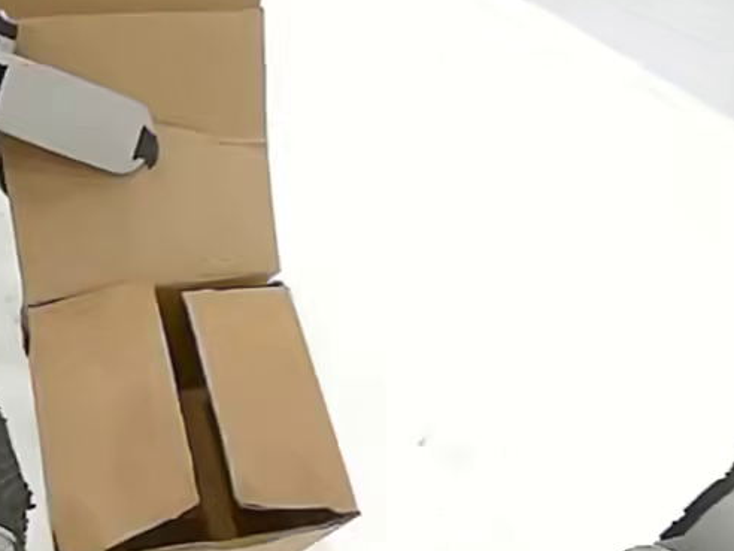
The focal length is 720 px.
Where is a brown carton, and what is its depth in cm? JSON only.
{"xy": [142, 333], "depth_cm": 21.2}
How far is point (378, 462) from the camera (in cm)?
30.2
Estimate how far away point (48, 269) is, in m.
0.215
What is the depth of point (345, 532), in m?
0.288
